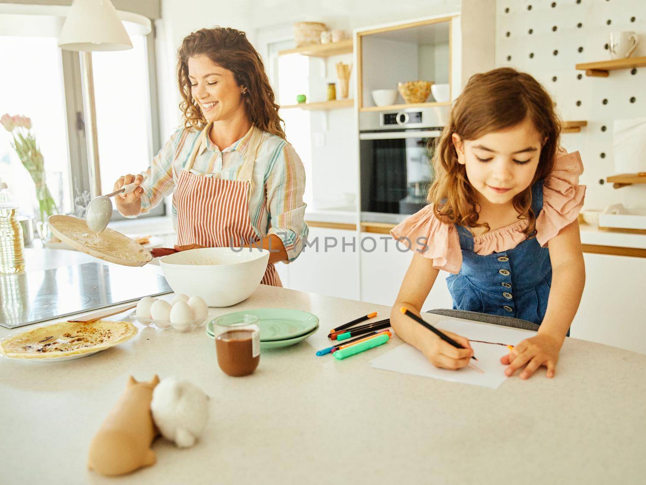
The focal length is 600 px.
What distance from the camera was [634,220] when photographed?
2.44m

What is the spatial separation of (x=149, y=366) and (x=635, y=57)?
2534 millimetres

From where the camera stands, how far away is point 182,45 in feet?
6.16

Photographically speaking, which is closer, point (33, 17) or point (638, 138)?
point (638, 138)

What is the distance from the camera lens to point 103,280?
178 cm

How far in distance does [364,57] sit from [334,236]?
3.41ft

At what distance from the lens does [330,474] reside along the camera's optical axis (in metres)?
0.71

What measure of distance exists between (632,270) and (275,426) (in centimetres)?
211

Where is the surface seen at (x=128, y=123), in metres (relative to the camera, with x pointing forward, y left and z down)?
(4.05, 1.32, -0.81)

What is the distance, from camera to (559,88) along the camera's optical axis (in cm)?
302

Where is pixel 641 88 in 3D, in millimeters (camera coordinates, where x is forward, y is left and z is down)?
(2762, -1479, -715)

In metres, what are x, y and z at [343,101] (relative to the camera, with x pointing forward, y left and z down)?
(3.52, -0.12, -0.83)

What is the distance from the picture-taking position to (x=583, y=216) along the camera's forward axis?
9.15ft

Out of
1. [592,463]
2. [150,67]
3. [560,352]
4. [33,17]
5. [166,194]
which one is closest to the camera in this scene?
[592,463]

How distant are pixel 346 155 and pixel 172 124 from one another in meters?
1.20

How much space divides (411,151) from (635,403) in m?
2.42

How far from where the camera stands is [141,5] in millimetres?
3706

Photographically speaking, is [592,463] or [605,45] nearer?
[592,463]

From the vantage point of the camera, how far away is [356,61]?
3303 mm

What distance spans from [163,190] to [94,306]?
2.43ft

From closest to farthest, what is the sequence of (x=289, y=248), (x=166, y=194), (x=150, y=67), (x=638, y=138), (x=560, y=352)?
(x=560, y=352) → (x=289, y=248) → (x=166, y=194) → (x=638, y=138) → (x=150, y=67)

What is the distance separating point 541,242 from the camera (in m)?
1.33
